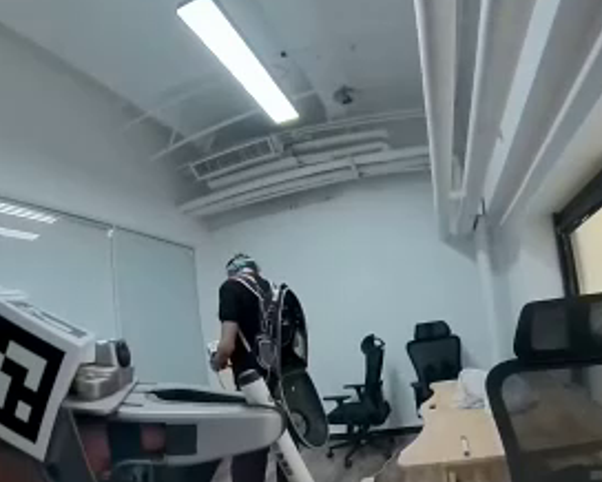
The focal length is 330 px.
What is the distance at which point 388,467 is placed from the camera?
2.168 metres

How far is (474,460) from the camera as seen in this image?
67.6 centimetres

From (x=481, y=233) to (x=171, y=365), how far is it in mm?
3226

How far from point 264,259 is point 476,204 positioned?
7.580 feet

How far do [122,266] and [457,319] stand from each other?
313.0cm

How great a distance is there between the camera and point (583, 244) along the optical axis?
154.6 centimetres

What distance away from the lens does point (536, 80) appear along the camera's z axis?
1.119m

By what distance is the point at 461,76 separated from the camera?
142.3cm

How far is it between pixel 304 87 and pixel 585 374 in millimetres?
3132

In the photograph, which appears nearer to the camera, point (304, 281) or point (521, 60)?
point (521, 60)

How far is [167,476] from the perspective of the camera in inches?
7.97

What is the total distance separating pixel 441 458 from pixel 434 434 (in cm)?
24.2

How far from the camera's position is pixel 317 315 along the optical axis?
3.416 m

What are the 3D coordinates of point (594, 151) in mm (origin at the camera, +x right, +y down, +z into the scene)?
(1179, -482, 1108)

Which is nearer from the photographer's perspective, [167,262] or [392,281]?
[392,281]

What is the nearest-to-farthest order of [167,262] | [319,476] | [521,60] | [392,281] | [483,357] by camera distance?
[521,60] → [319,476] → [483,357] → [392,281] → [167,262]

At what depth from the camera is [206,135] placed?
3.745 metres

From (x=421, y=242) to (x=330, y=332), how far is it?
1.291 m

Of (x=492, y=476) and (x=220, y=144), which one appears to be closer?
(x=492, y=476)

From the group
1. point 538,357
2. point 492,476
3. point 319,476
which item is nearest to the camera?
point 538,357

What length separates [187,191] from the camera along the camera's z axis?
4.187m

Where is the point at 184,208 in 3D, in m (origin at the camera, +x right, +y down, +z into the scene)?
(-1.286, -0.378, 3.986)

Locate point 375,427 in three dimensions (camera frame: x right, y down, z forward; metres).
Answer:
(0.644, 1.807, 2.874)
